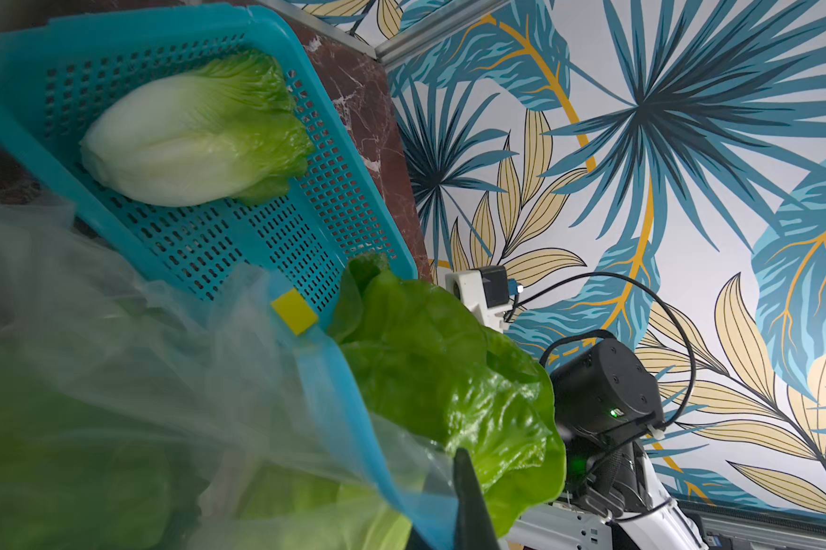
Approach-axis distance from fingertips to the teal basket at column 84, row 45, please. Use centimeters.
Moving straight along its axis, the tool tip reaches the level of the teal basket at column 84, row 45 after 18.3 centimeters.
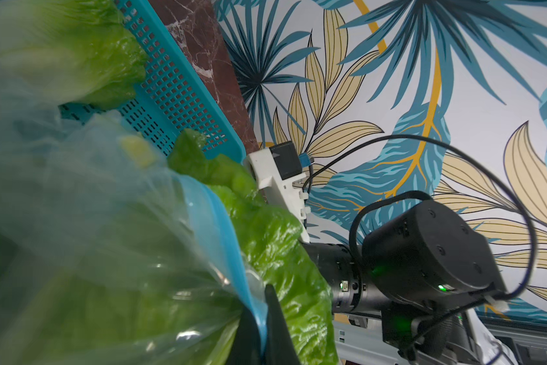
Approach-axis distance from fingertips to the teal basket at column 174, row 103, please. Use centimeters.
Moving straight along its axis, the tool tip reaches the level of the teal basket at column 174, row 103 after 33.8 centimeters.
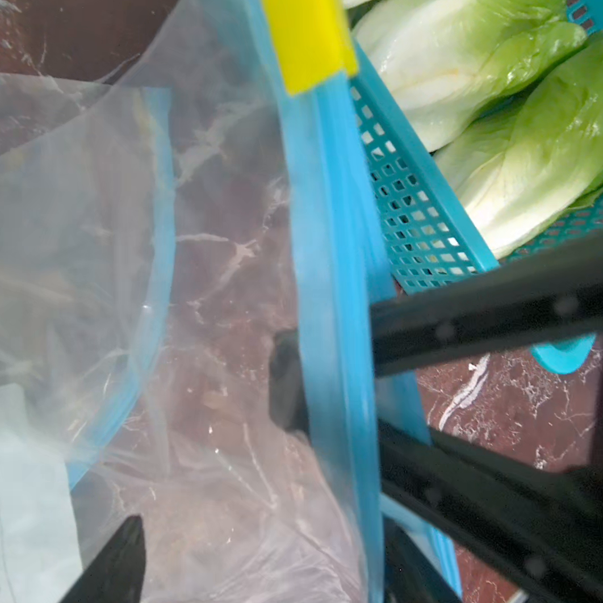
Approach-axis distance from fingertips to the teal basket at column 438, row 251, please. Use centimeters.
Moving straight along its axis, the tool tip reaches the level of the teal basket at column 438, row 251 after 15.5 centimeters.
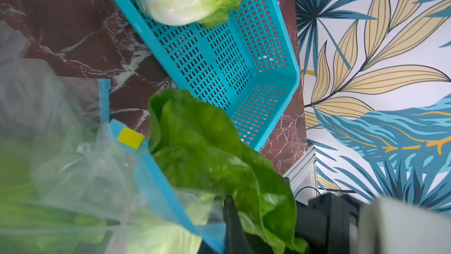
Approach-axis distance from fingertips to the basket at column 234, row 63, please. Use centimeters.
Moving straight along its axis, the tool tip reaches the level of the basket at column 234, row 63 after 34.7 centimeters.
